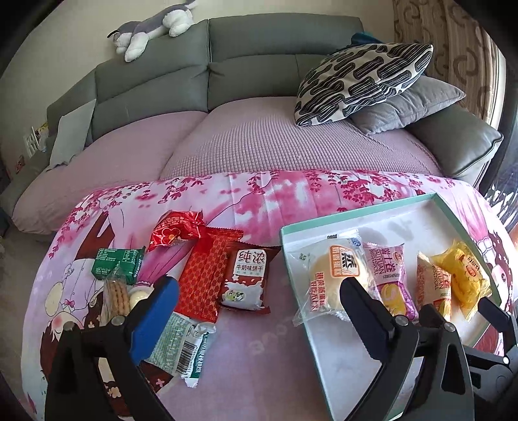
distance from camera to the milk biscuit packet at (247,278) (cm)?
~18.6 centimetres
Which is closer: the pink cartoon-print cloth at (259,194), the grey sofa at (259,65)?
the pink cartoon-print cloth
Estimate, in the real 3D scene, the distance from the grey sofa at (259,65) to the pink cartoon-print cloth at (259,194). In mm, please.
~701 millimetres
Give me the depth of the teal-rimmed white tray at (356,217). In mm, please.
~227 millimetres
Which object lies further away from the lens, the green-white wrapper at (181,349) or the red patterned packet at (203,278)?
the red patterned packet
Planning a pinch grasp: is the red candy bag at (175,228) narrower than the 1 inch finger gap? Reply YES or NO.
NO
